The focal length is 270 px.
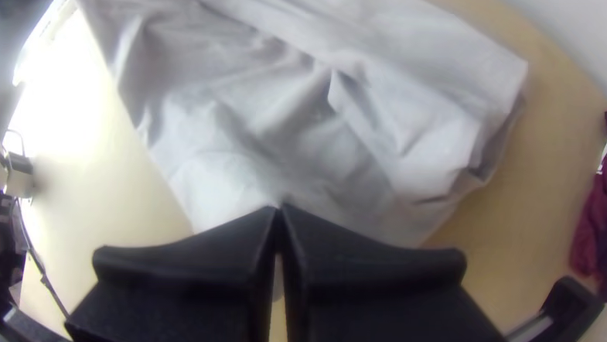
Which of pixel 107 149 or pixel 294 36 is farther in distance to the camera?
pixel 107 149

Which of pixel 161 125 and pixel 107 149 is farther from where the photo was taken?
pixel 107 149

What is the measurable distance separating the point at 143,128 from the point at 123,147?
0.076m

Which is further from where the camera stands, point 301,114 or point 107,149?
point 107,149

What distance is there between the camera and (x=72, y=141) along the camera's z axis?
0.289 metres

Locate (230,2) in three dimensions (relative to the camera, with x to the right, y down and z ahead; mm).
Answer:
(-84, -196, 257)

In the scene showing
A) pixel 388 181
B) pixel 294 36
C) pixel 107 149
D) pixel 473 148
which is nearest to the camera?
pixel 473 148

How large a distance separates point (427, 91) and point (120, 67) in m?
0.300

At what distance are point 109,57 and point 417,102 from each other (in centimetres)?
31.6

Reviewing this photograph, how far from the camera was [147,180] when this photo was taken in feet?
0.851

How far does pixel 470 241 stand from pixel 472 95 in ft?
0.454

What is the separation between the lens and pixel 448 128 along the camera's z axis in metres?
0.168

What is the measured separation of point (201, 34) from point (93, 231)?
0.285 meters

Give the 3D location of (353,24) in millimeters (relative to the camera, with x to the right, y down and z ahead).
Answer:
(59, -161, 260)

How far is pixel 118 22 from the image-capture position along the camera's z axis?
21.9 centimetres

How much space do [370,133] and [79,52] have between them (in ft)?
1.728

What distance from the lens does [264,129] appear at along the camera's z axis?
222 millimetres

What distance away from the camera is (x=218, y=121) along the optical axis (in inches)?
8.63

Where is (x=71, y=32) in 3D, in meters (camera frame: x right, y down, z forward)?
(-0.512, -0.294, 0.355)

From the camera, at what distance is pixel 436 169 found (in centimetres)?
17.5

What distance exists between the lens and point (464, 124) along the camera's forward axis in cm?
16.1

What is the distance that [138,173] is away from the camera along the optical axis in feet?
0.860

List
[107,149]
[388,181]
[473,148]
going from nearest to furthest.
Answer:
[473,148]
[388,181]
[107,149]
